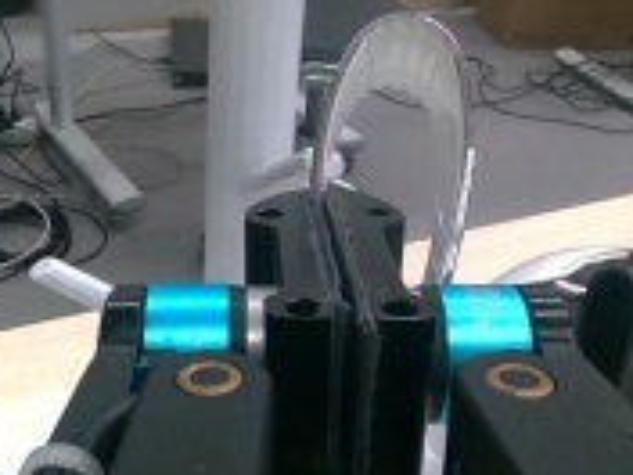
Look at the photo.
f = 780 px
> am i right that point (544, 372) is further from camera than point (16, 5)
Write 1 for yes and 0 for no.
0
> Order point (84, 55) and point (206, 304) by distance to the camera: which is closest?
Point (206, 304).
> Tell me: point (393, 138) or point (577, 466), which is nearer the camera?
Point (577, 466).
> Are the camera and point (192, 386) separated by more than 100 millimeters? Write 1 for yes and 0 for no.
0
